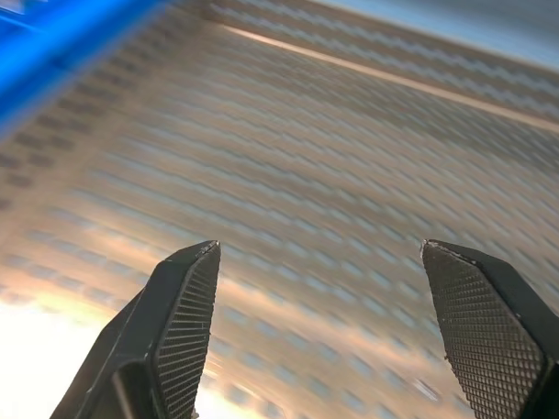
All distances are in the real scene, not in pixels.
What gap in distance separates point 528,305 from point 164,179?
263 mm

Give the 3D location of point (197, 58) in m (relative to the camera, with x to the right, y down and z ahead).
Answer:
(-0.084, -0.157, 0.374)

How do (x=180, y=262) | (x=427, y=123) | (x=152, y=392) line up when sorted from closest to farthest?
(x=152, y=392)
(x=180, y=262)
(x=427, y=123)

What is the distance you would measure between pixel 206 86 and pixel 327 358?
0.888 feet

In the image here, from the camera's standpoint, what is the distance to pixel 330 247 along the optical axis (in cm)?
27.4

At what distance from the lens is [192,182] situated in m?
0.289

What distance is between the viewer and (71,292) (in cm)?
22.4

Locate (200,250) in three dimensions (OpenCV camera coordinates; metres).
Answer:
(-0.020, 0.010, 0.091)

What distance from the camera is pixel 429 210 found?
30.9 centimetres

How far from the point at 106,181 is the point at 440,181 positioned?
284 mm

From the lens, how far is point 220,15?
0.405 m

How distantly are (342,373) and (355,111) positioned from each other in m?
0.254

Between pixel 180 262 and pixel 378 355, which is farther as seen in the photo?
pixel 378 355

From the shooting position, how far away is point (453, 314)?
3.41 inches

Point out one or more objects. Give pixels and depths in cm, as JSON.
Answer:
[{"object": "perforated steel tray", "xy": [355, 175], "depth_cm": 32.1}]

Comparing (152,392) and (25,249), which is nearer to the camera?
(152,392)

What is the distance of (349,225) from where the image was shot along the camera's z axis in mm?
289

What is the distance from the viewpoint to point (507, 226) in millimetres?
312
